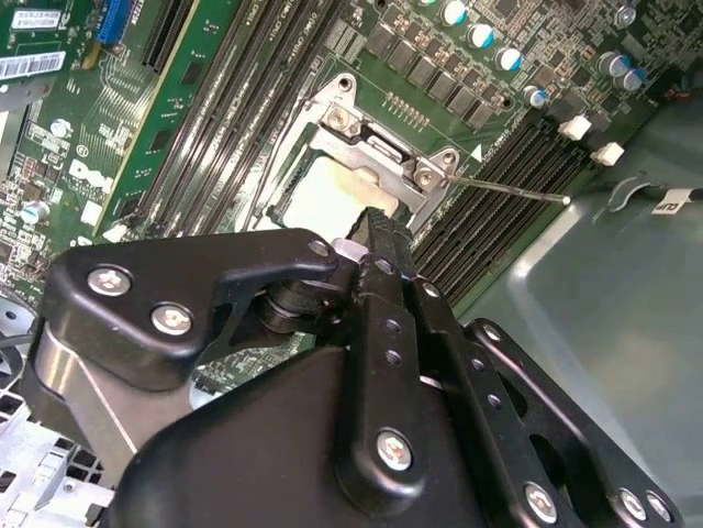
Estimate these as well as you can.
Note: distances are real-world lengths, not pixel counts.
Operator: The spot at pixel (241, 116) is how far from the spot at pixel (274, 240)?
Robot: 4.0 inches
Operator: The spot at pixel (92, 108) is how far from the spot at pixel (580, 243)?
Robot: 8.7 inches
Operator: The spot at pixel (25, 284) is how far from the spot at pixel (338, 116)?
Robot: 7.3 inches
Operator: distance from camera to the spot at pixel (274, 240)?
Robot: 4.1 inches
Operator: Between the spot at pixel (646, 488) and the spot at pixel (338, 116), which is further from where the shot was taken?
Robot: the spot at pixel (338, 116)
